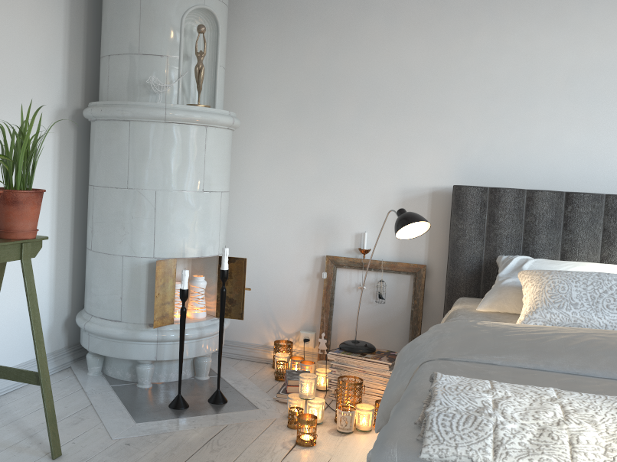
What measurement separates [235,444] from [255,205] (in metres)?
1.48

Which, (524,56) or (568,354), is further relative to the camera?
(524,56)

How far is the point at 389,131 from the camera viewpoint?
3.52 m

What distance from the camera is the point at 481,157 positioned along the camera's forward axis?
3.40 m

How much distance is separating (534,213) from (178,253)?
167 centimetres

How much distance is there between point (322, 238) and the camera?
366cm

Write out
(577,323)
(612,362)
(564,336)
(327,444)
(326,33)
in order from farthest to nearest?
(326,33)
(327,444)
(577,323)
(564,336)
(612,362)

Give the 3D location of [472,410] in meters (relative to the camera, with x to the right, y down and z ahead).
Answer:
(0.35, 0.38, 1.46)

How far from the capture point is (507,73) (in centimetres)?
334

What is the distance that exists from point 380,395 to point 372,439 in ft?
1.18

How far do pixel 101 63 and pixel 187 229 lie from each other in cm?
92

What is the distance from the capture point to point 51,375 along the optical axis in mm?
3315

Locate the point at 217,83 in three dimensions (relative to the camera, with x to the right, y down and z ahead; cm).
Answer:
(-45, -72, 331)

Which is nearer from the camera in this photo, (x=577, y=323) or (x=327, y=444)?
(x=577, y=323)

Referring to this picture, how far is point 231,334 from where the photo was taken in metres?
3.85

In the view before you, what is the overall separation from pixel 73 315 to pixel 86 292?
11.6 inches

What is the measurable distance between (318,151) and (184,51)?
88 cm

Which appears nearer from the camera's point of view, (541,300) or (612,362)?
(612,362)

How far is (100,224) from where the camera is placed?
3.19 m

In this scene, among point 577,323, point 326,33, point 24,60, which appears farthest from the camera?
point 326,33

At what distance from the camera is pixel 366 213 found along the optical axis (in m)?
3.59

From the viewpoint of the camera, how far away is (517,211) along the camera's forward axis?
10.5ft

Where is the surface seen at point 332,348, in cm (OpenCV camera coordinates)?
(13, 64, 369)
